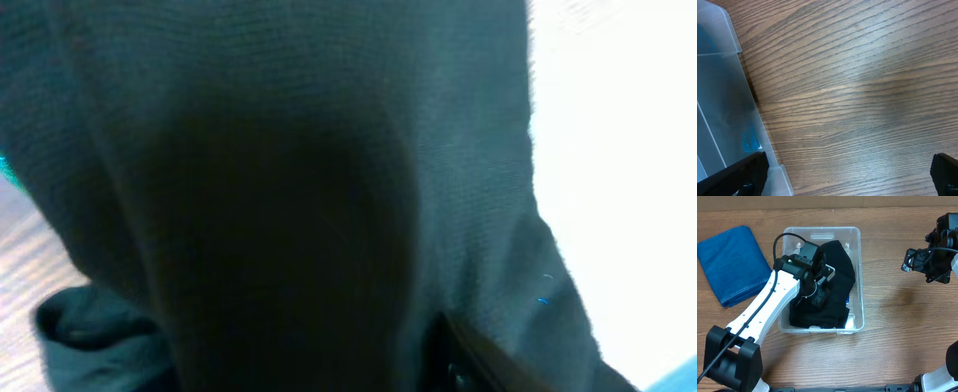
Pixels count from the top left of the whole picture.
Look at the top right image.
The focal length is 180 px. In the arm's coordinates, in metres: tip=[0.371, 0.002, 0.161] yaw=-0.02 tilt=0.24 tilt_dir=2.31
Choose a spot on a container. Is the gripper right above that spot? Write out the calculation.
Container: at (709, 109)
Going straight down, the gripper lands at: (869, 92)
Error right in the image ≈ -0.200 m
Error up in the image ≈ -0.016 m
Image right, in the arm's axes = (cos(yaw), sin(yaw)) = (cos(-0.02), sin(-0.02)) = (1.000, -0.020)
Image up, in the arm's axes = (-sin(yaw), cos(yaw)) = (0.020, 1.000)
Move = error right · image right + error up · image up = -0.200 · (1.000, -0.020) + (-0.016) · (0.020, 1.000) = (-0.200, -0.012) m
Target = tip + move = (0.371, 0.002) + (-0.200, -0.012) = (0.171, -0.010) m
Distance to move = √((-0.200)² + (-0.012)²) = 0.200 m
Lined up (within 0.02 m)? 0.200 ≥ 0.02, so no
